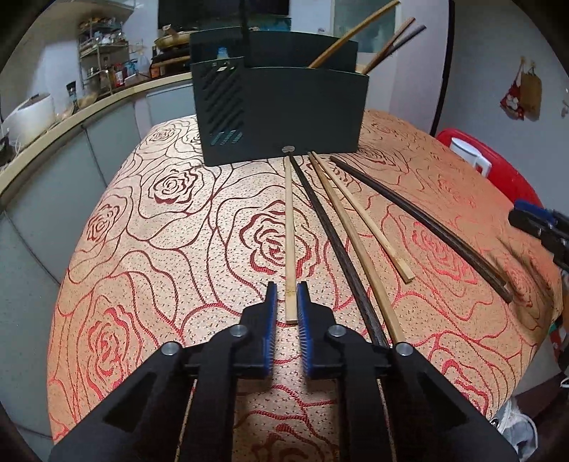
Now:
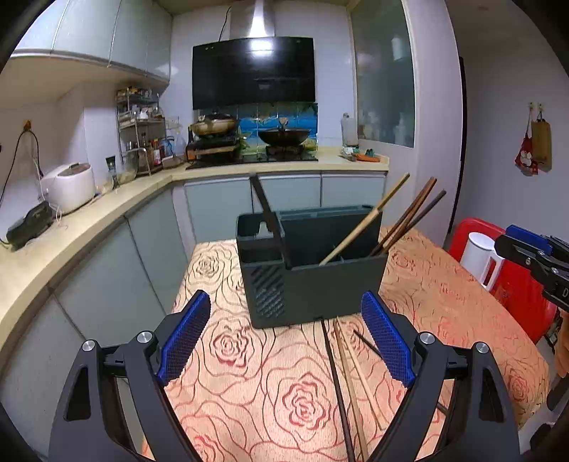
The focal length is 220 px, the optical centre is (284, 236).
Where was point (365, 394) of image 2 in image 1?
[367, 228]
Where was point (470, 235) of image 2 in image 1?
[453, 139]
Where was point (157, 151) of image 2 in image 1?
[119, 73]
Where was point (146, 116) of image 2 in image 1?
[109, 41]
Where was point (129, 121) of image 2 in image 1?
[90, 48]
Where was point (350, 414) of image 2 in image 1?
[351, 254]
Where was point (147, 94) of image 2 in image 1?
[110, 22]
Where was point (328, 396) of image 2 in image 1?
[311, 228]
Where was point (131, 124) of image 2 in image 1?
[93, 50]
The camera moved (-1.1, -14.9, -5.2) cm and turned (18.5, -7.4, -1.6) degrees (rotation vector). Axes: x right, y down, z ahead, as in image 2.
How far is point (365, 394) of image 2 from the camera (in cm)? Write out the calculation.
Match in image 1: (367, 228)
Lens distortion: too large to triangulate
Depth ≈ 20.8 cm
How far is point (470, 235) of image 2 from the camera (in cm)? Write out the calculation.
Match in image 1: (453, 139)
Lens distortion: too large to triangulate
Depth ≈ 60.7 cm
